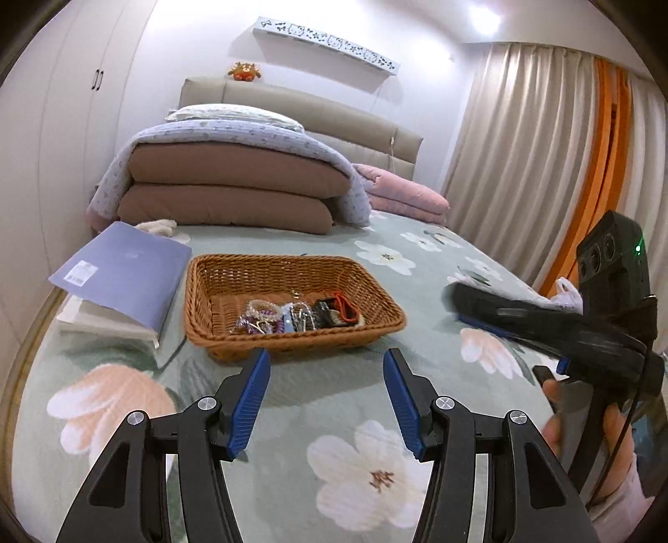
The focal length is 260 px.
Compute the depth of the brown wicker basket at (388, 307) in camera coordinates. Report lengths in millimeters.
381 mm from the camera.
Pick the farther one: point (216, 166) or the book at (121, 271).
Point (216, 166), I'd say.
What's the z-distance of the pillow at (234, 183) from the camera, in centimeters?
Close to 60.1 cm.
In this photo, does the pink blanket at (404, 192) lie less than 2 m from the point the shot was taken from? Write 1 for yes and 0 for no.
1
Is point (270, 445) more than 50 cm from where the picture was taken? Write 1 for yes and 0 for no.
0
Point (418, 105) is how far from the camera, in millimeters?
Depth: 1817 mm.
